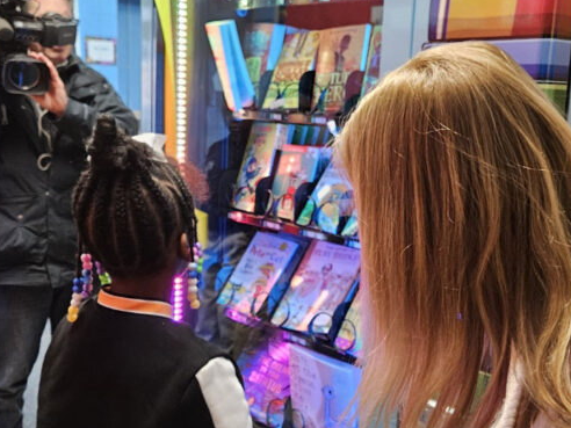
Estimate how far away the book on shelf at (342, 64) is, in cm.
217.8
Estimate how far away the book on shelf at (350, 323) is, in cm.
205.5
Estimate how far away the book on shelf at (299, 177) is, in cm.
226.6
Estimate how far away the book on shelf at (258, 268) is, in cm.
244.3
